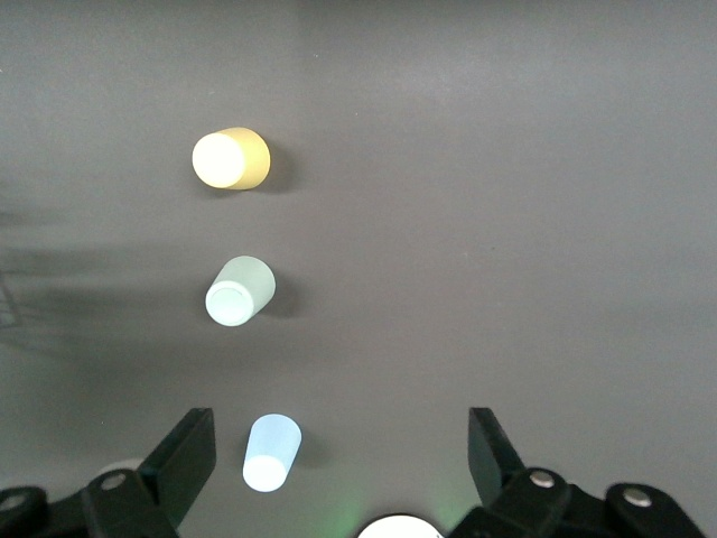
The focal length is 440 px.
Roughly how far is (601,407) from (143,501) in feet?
2.291

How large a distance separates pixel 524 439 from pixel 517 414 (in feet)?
0.159

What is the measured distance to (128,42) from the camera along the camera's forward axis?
50.2 cm

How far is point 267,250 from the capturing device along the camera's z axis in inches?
22.51

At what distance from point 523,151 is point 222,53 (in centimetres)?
38.4

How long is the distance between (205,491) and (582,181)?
712 millimetres

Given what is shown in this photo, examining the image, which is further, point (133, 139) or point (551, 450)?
point (551, 450)

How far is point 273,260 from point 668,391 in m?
0.606

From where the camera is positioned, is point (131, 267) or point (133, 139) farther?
point (131, 267)

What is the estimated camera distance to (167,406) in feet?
2.075

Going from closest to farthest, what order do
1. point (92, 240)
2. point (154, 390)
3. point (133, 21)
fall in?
point (133, 21)
point (92, 240)
point (154, 390)

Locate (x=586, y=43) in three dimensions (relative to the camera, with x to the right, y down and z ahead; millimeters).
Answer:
(266, -269, 508)

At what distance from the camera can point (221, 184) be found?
46.7cm

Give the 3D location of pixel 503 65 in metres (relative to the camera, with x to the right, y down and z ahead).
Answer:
(0.170, -0.245, 0.514)

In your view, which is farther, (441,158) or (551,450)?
(551,450)

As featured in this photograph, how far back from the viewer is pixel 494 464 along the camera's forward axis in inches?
4.59

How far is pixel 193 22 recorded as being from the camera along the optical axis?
1.631 ft

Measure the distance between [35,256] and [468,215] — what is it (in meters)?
0.574

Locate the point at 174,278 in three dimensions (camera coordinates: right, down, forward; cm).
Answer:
(-25.2, 1.1, 58.1)

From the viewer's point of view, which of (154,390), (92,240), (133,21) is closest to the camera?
(133,21)

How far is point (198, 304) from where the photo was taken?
59.1 cm

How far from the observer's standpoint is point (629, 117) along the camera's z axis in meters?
0.531

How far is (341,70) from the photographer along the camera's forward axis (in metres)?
0.513
